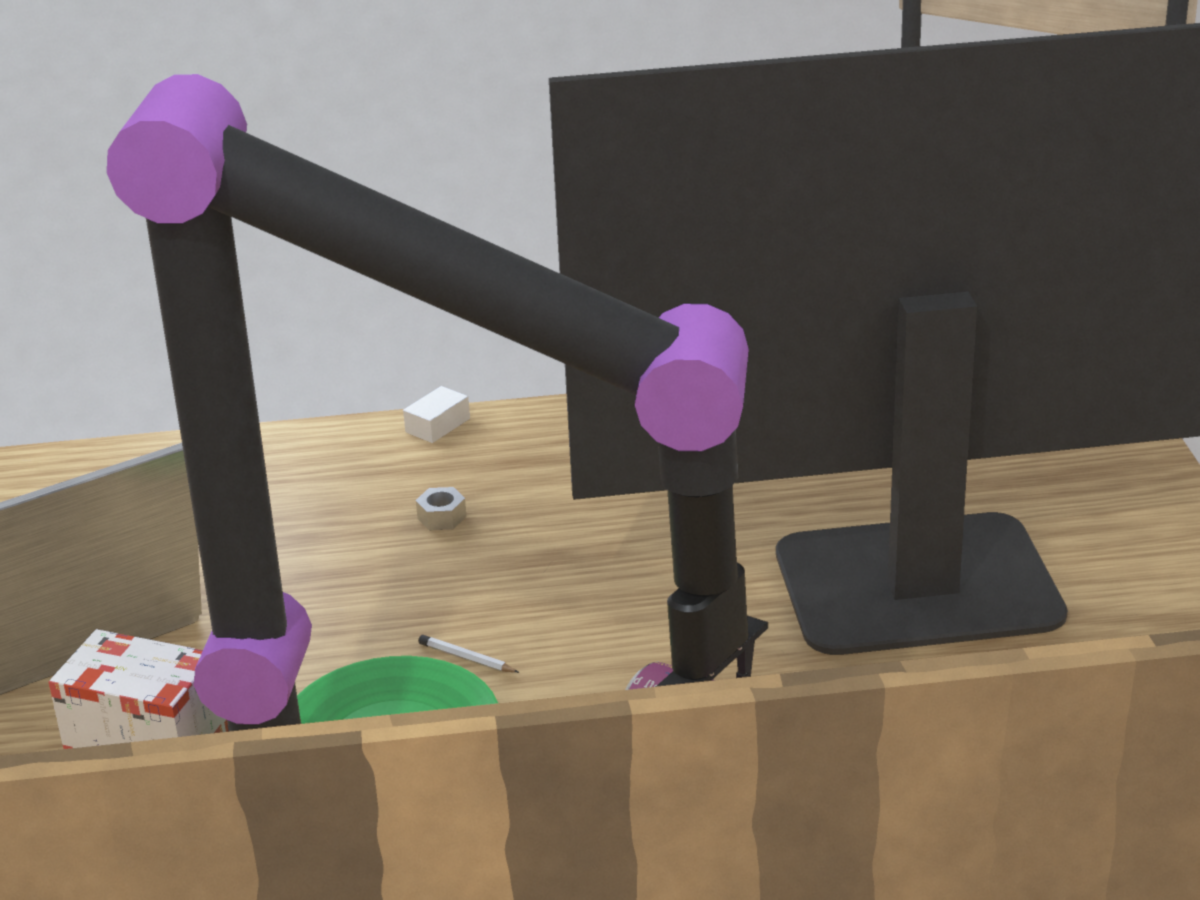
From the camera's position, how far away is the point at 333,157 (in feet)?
13.436

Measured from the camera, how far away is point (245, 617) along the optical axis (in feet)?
4.459

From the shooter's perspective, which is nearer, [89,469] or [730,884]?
[730,884]

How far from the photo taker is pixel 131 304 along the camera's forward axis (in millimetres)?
3596

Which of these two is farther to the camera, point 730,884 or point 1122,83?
point 1122,83

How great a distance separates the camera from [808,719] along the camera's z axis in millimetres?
1052

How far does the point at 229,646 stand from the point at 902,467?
58.1cm

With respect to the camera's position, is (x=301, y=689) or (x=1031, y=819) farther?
(x=301, y=689)

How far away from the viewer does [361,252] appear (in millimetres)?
1212

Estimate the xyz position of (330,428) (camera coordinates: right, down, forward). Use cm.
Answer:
(-26.2, -2.1, 202.4)

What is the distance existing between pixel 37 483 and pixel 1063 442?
0.944 metres

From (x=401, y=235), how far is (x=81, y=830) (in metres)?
0.387

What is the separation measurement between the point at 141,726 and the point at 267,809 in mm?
408

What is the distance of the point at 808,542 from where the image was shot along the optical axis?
1809 millimetres

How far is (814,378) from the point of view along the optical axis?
164.1 centimetres

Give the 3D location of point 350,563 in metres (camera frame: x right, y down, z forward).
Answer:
(-0.219, 0.099, 1.827)

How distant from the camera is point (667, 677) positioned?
1.349 metres
